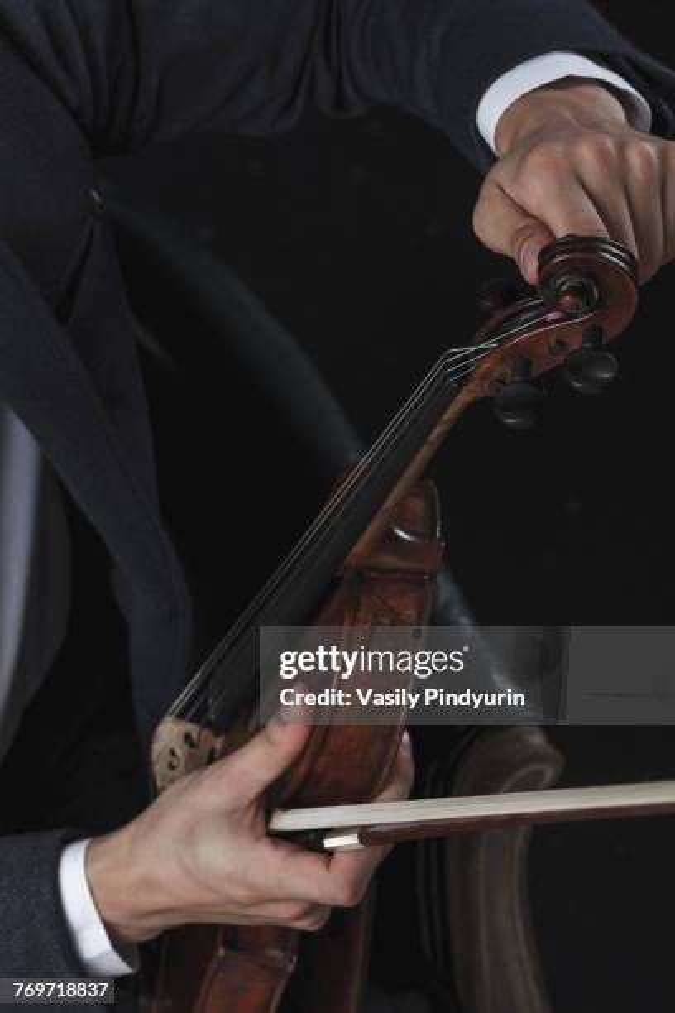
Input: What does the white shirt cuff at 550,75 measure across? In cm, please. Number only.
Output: 8.7
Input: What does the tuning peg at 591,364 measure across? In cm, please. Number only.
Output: 2.5
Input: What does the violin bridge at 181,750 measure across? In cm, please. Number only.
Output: 4.2
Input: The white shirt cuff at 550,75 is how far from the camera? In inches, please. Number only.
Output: 45.9
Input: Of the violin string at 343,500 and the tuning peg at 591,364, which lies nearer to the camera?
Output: tuning peg
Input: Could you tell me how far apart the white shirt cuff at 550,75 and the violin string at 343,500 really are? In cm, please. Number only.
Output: 27.0
